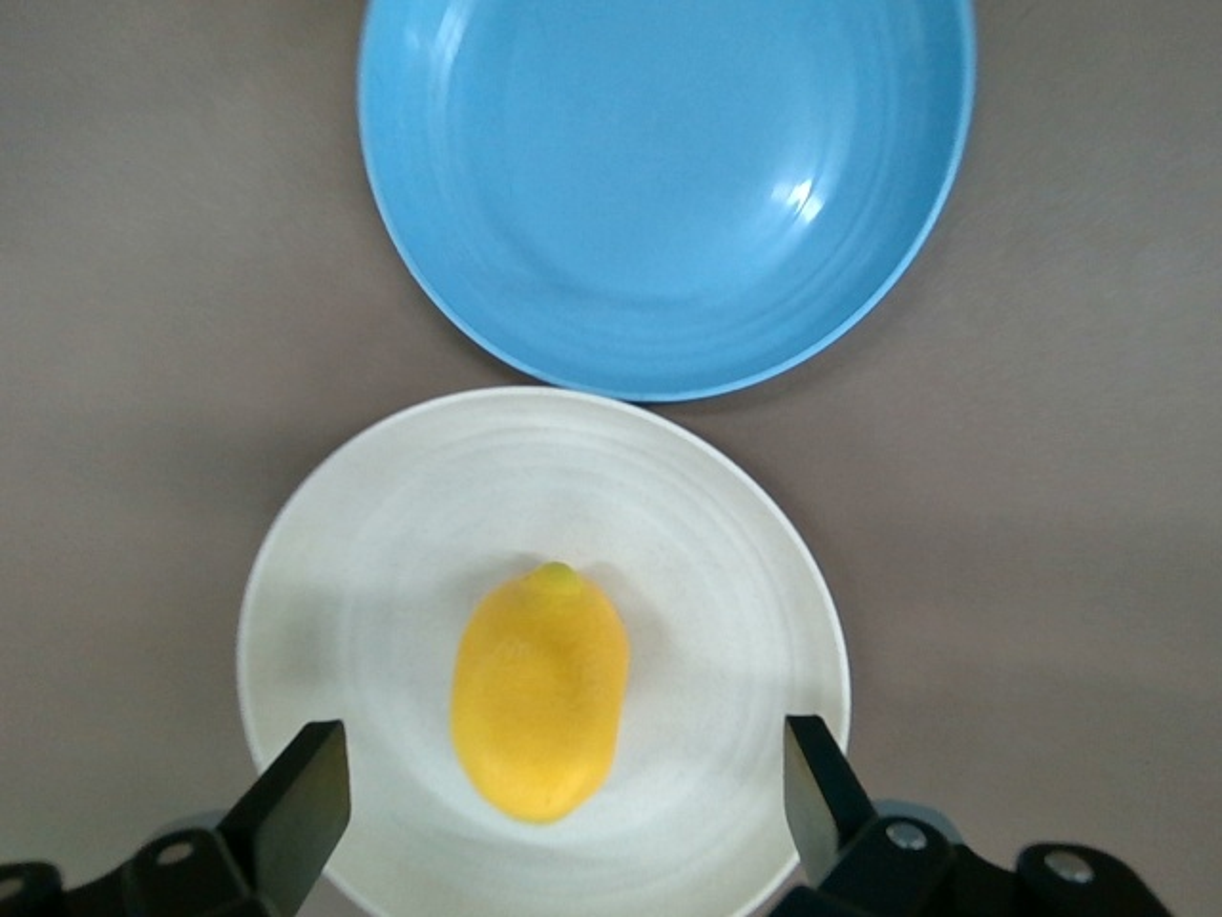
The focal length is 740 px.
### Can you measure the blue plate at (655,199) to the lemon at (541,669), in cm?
Approximately 16.5 cm

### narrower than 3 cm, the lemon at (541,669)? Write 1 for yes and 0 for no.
0

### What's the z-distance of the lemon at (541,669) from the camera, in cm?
Approximately 24.2 cm

